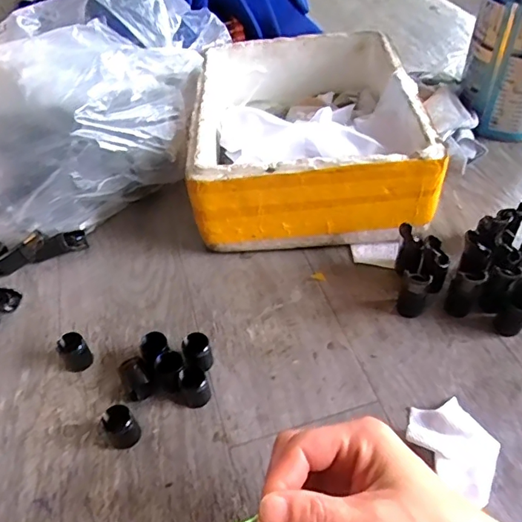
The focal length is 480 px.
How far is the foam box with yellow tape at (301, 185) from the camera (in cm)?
54.5
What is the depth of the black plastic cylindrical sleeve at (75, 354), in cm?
41.0
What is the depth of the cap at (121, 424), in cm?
35.7
